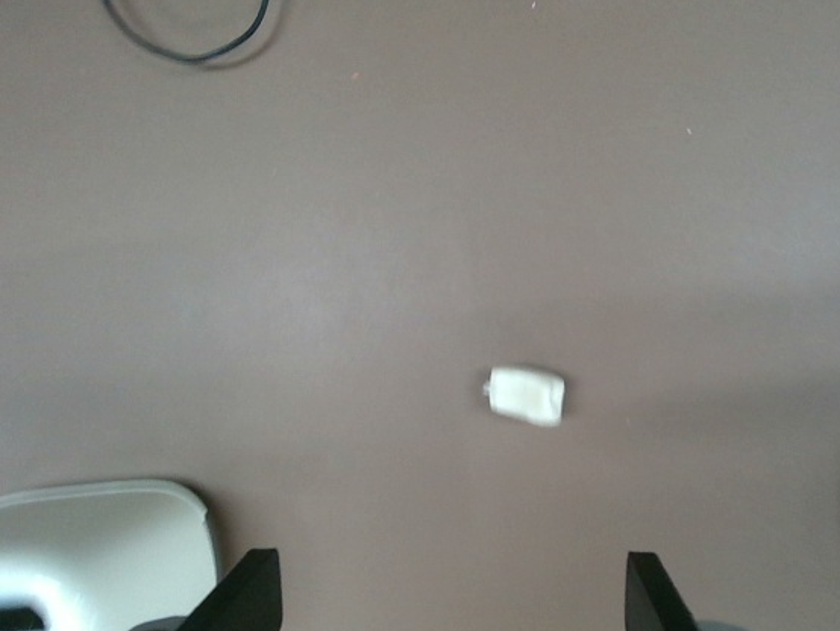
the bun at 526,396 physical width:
1.7in.
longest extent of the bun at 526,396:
2.6in.
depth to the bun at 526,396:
18.8in.
